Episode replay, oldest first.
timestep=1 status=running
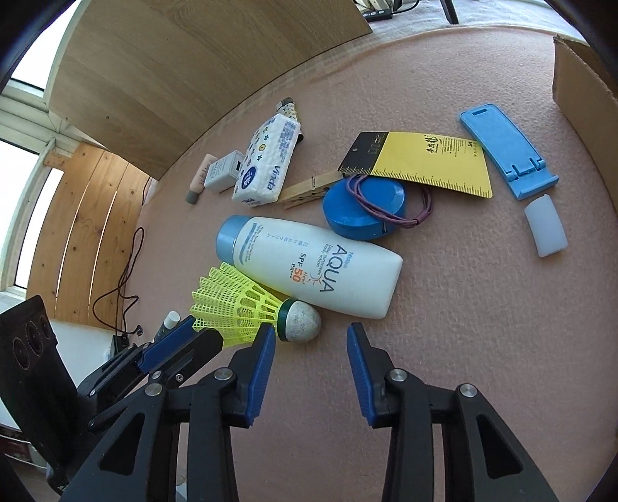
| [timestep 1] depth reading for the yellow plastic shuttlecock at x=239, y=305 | 5.5 in. |
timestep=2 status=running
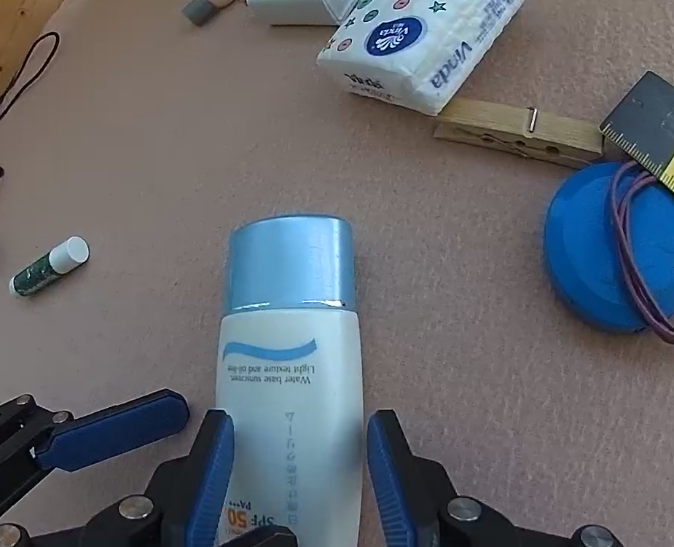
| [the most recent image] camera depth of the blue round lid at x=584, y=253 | 4.3 in. |
